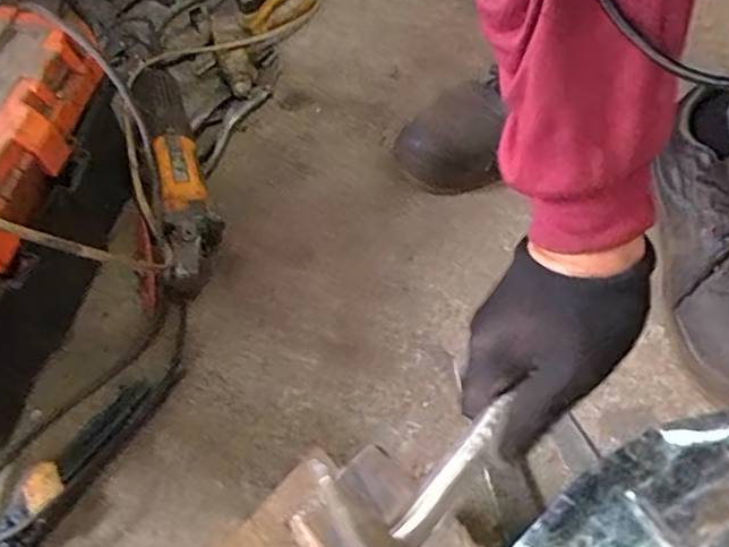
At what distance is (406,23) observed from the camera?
2.840 ft

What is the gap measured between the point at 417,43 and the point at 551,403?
60.7cm

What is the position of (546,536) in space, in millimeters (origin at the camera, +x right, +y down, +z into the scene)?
(107, 157, 404)

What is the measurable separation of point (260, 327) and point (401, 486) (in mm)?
245

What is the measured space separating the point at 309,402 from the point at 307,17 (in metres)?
0.532

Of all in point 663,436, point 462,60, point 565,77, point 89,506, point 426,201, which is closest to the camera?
point 565,77

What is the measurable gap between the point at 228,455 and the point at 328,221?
273 mm

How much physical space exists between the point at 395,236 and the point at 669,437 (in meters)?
0.338

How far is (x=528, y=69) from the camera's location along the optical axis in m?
0.305

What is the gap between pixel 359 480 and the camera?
17.66 inches

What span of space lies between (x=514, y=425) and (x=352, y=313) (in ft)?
0.995

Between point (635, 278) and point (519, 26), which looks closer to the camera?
point (519, 26)

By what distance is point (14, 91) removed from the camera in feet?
1.684

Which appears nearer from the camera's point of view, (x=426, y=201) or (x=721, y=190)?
(x=721, y=190)

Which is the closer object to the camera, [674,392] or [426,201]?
[674,392]

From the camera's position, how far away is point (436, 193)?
0.704 meters

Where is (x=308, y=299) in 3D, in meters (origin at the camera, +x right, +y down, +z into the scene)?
(-0.059, 0.026, 0.655)

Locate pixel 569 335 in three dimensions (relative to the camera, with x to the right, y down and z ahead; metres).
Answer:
(0.106, 0.032, 0.351)

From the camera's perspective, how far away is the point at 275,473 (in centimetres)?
57.0

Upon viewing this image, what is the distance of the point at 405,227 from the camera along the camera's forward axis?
70.2 cm

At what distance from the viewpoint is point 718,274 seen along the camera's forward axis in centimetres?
58.6

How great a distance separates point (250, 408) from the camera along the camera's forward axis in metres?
0.598

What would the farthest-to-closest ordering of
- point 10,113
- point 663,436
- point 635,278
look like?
1. point 10,113
2. point 663,436
3. point 635,278
